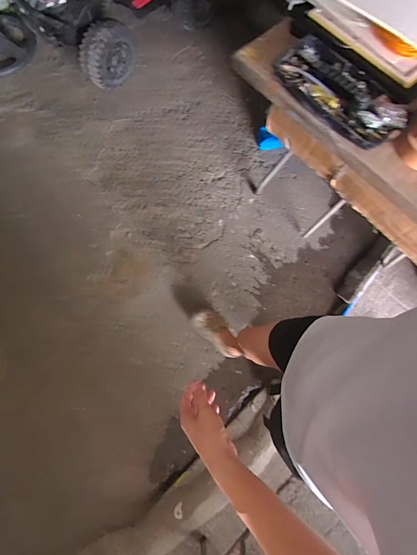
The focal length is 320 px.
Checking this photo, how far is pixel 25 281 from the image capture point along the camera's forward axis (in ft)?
4.638

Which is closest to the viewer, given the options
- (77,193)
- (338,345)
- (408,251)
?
(338,345)

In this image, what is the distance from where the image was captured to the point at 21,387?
1.328 meters

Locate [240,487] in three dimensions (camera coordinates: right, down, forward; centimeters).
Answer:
(4.1, 28.0, 45.9)

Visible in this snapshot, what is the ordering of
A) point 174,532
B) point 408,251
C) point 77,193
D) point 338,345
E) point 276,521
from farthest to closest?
point 77,193
point 174,532
point 408,251
point 338,345
point 276,521

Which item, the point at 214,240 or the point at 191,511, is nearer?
the point at 191,511

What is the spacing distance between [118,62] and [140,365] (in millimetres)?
1513

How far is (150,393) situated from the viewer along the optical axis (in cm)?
138.8

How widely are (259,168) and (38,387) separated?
56.43 inches

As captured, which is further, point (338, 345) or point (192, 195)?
point (192, 195)

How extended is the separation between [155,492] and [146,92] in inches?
74.37

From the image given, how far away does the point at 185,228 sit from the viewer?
153.9 centimetres

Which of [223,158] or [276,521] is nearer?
[276,521]

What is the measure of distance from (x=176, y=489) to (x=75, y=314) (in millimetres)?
789

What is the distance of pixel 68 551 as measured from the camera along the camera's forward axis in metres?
1.272

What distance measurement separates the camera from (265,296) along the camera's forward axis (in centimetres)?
149.3

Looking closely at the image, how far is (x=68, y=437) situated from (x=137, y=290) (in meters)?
0.649

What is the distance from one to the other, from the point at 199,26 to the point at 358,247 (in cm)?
149.4

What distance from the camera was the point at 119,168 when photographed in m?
1.597

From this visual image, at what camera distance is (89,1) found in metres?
1.331

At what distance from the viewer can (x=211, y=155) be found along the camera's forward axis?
64.89 inches

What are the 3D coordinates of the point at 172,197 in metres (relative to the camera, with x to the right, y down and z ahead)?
(-0.181, -0.400, 1.563)

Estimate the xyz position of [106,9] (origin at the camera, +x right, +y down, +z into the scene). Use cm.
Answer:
(-49.6, -130.1, 145.2)
